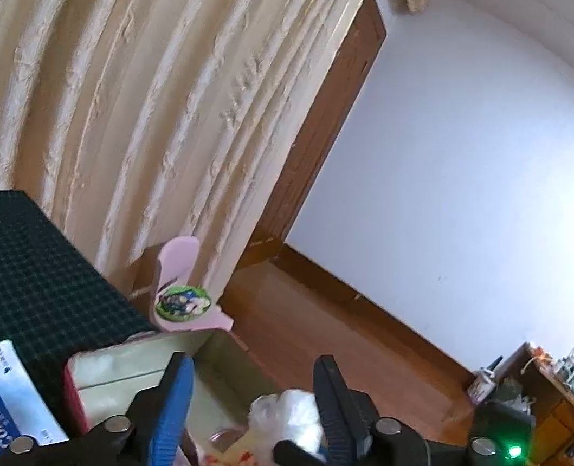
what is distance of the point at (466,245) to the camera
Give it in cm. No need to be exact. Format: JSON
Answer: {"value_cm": 221}
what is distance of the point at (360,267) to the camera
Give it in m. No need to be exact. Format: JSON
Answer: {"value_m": 2.51}
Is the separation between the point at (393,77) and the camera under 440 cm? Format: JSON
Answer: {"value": true}
